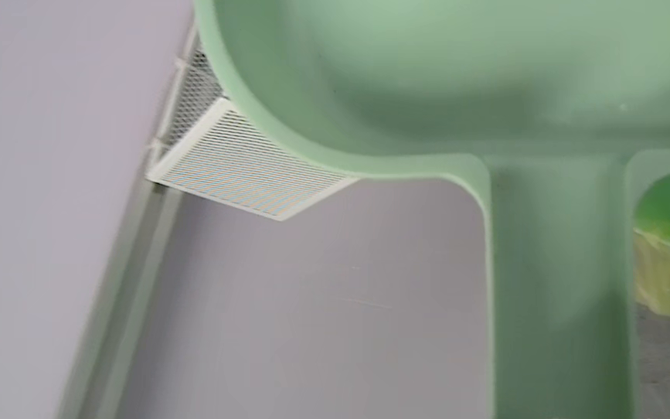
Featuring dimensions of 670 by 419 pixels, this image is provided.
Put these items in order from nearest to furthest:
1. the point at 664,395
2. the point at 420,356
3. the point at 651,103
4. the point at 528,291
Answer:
the point at 528,291
the point at 651,103
the point at 664,395
the point at 420,356

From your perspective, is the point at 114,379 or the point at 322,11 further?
the point at 114,379

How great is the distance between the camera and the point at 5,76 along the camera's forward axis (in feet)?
1.42

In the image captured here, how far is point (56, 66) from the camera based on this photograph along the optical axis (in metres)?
0.45

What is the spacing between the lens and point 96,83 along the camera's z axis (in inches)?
17.80

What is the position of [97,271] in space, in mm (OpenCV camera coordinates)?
(-154, 38, 423)

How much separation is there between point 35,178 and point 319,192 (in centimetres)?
19.0

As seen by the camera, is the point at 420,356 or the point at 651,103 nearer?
the point at 651,103

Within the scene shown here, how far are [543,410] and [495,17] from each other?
0.08 meters

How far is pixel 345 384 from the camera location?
0.49 m

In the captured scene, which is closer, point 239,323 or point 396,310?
point 239,323

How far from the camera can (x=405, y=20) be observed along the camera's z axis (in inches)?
4.91

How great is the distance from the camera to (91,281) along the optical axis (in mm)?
421

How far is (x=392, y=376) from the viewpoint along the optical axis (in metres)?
0.51

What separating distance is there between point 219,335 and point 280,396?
69 millimetres

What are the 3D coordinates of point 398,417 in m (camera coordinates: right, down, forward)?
(0.063, 0.180, 0.499)

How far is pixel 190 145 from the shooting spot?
358 mm

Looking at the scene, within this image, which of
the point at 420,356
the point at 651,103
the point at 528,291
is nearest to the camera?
the point at 528,291

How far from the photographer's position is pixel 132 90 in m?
0.46

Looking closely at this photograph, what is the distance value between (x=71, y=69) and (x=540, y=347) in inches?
17.36

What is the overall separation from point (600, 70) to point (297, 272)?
39.7 centimetres

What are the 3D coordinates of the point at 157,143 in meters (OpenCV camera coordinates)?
(-0.119, -0.046, 0.421)

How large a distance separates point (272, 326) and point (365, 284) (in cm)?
9.3
